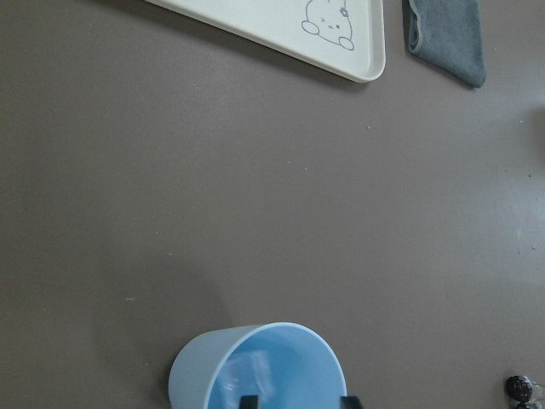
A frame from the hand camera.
In camera coordinates, the spot at <506, 172> has a depth of 47.5 centimetres.
In camera coordinates, the spot at <112, 178> has a depth of 24.1 centimetres.
In camera coordinates, the spot at <332, 65> has a depth of 34.1 centimetres.
In camera coordinates, the spot at <492, 158> has a depth of 46.5 centimetres.
In camera coordinates, the spot at <38, 83> has a depth of 22.9 centimetres.
In camera coordinates, the spot at <266, 33> has a depth of 32.1 centimetres.
The spot at <112, 178> and the spot at <492, 158> sit about 42.2 centimetres from each other.
The distance between the lens and the spot at <11, 353> is 19.9 centimetres.
